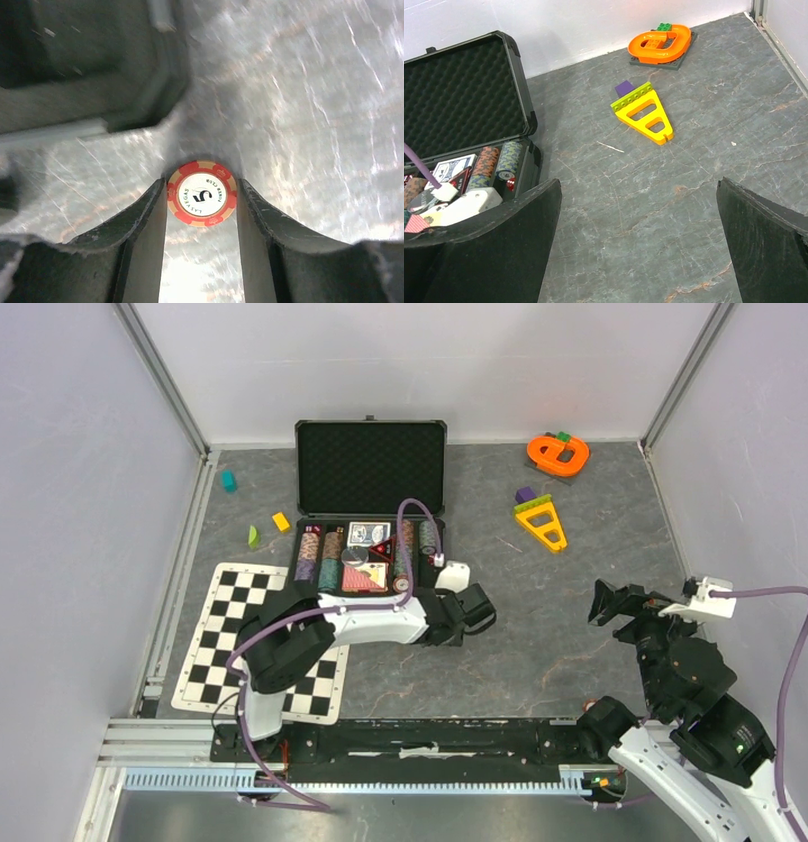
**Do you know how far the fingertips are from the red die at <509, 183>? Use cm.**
41.5 cm

